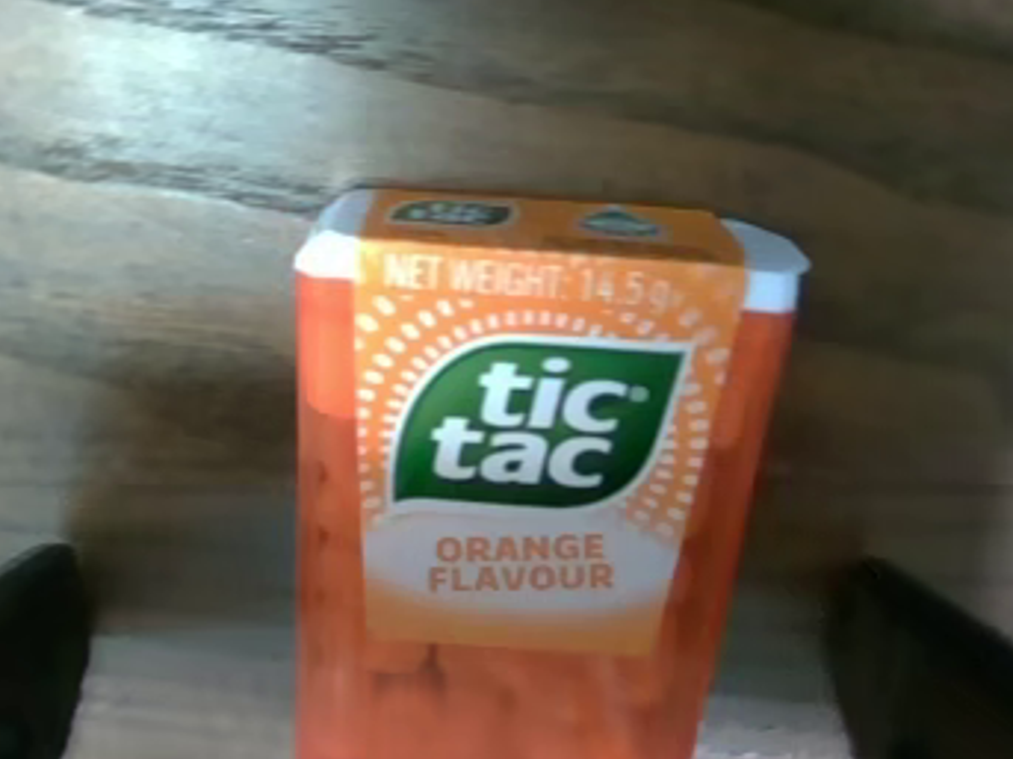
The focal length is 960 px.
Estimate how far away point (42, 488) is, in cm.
9.2
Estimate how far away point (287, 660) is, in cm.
9.8
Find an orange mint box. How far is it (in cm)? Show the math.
Pixel: (541, 338)
Edges: (299, 490), (751, 490)
Size in pixels = 751 - 299 = 452 px
Physical size ≈ 3.5 cm
Distance from the camera = focal length * physical size / size in pixels = 960 * 3.5 / 452 = 7.4 cm
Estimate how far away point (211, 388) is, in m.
0.09
